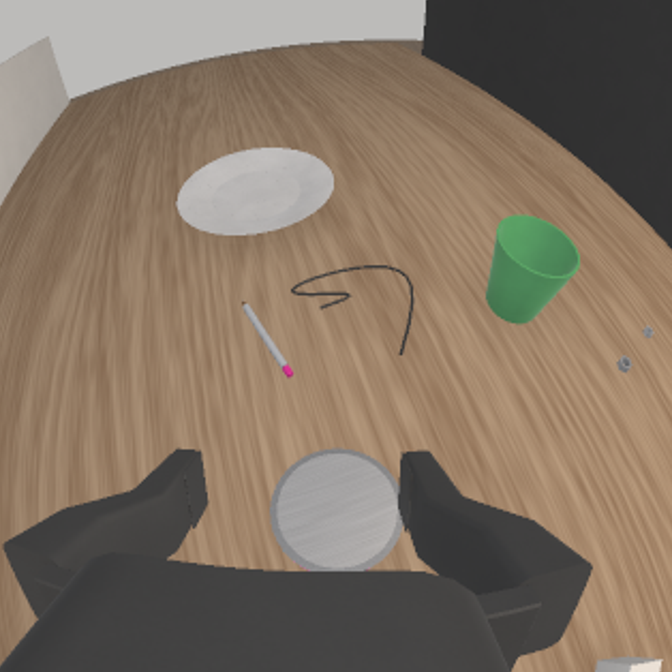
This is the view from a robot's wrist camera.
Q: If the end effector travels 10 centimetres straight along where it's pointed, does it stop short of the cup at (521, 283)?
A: yes
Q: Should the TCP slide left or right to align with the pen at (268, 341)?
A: left
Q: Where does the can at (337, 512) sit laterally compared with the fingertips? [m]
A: right by 0.013
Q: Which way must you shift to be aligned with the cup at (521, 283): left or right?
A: right
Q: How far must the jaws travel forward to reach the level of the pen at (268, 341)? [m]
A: 0.253
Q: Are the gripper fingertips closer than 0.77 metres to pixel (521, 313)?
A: yes
